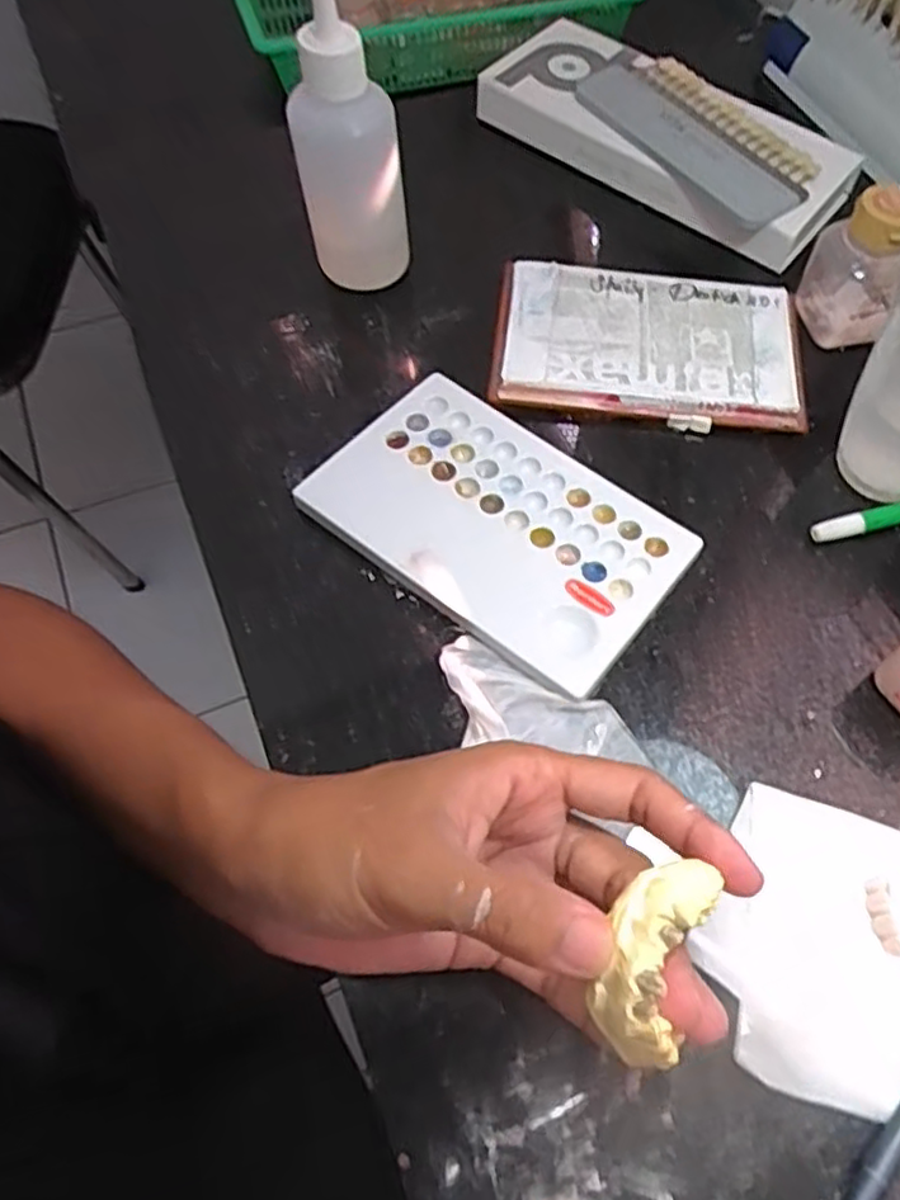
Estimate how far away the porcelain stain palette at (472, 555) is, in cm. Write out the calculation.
Opposite edges: (363, 429), (642, 628)
Physical span ~ 14.9 cm
Span in the image = sqrt((642 - 363)**2 + (628 - 429)**2) = 343 px
Focal length ~ 800 px
Depth = focal length * physical span / span in the image = 800 * 14.9 / 343 = 34.8 cm
